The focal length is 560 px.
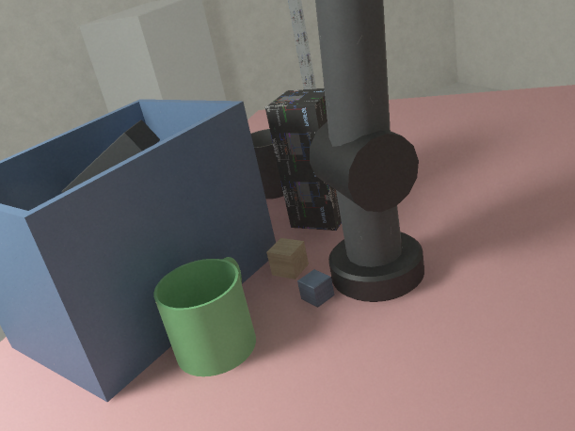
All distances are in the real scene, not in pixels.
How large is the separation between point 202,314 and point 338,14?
12.45 inches

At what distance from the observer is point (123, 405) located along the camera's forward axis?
22.42 inches

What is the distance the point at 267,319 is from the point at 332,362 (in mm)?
110

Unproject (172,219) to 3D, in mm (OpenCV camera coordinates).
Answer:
(-127, 5, 613)

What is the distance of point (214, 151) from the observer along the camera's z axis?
25.56 inches

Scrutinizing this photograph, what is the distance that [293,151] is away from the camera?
2.501 feet

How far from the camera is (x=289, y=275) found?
71.2 cm

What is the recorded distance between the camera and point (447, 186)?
2.799ft

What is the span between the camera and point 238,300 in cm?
57.4

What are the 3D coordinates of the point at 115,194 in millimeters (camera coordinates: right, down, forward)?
(-171, -21, 548)

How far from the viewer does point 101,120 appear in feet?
2.42

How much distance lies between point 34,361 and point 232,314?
273mm

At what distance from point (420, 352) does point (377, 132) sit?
0.22 meters

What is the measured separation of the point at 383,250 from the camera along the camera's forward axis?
24.84 inches

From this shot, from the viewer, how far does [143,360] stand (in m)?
0.61

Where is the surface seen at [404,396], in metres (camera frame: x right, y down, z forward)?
(0.106, 0.165, 0.512)
